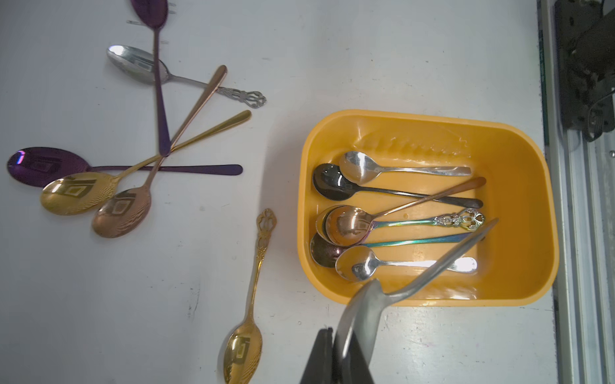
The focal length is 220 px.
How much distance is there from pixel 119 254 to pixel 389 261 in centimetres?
29.5

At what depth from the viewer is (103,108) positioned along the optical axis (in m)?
0.281

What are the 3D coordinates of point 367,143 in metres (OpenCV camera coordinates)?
(0.071, -0.051, 0.255)

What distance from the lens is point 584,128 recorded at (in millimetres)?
285

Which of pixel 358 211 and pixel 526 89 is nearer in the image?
pixel 358 211

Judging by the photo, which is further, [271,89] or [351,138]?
[271,89]

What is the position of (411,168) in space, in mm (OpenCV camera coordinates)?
(128, -27, 267)

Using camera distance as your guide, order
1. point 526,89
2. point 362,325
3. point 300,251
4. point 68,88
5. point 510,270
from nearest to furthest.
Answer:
point 362,325, point 300,251, point 510,270, point 68,88, point 526,89

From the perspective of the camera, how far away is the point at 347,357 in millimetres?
71

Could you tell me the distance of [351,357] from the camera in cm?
6.9

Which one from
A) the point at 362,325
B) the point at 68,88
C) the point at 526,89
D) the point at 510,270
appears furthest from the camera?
the point at 526,89

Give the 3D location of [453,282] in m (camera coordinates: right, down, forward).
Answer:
(0.165, 0.096, 0.238)

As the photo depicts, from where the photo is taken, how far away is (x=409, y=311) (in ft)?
0.786

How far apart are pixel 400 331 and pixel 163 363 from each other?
25.1 centimetres

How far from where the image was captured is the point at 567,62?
30.1cm

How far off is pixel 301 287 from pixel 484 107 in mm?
329

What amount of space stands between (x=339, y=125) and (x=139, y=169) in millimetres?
230

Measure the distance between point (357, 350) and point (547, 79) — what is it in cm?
45.6

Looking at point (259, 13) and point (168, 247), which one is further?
point (259, 13)

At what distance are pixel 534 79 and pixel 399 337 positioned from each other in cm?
38.8

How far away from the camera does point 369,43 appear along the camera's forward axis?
0.312 m

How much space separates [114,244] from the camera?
0.250 m

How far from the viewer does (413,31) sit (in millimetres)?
318
